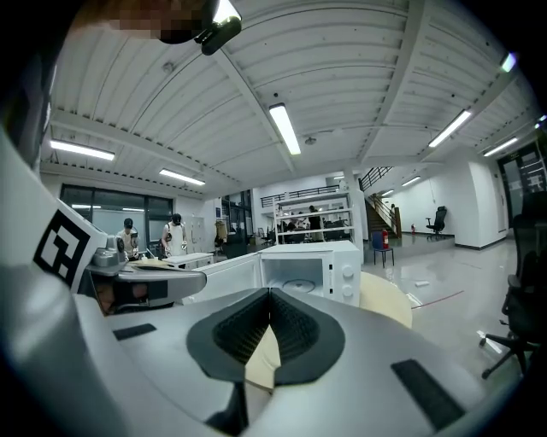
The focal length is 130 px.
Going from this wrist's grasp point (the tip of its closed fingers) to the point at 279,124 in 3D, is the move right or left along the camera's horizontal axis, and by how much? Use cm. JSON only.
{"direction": "right", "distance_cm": 12.7}

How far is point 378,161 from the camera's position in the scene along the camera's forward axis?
2665mm

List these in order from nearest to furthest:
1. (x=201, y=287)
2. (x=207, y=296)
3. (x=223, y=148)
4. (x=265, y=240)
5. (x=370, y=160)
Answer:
1. (x=201, y=287)
2. (x=207, y=296)
3. (x=223, y=148)
4. (x=370, y=160)
5. (x=265, y=240)

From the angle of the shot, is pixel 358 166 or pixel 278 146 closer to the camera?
pixel 278 146

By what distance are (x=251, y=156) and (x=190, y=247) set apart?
11.308 feet

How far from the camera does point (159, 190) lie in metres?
3.171

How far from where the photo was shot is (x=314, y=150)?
2688mm

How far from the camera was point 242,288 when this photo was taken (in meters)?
0.495

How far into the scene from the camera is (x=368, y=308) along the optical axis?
1.263ft

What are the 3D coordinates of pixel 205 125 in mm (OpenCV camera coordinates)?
(-1057, -1603, 1658)

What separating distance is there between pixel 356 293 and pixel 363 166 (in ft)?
12.208

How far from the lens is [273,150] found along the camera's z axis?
2.669 metres

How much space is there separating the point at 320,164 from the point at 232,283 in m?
3.730

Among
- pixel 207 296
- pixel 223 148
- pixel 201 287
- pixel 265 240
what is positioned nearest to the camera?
pixel 201 287

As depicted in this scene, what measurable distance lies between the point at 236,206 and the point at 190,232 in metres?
1.878

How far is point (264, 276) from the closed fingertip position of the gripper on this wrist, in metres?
0.545

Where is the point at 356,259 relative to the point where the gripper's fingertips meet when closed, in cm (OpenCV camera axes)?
(30.4, 6.8, 28.6)

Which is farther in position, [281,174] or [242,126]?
[281,174]

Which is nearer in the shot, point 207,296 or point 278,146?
point 207,296

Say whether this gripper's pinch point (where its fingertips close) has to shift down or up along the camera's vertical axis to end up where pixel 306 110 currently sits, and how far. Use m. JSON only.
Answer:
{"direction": "up", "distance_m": 1.816}

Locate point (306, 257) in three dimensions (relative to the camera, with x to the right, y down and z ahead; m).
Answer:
(0.144, 0.136, 0.510)

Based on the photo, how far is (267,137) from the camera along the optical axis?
2.224 meters

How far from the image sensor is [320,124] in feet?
6.167

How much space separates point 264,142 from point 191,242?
3.790 meters

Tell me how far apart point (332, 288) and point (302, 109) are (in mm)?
2319

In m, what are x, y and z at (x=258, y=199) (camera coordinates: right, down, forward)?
(-0.469, -0.926, 4.778)

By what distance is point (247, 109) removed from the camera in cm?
151.4
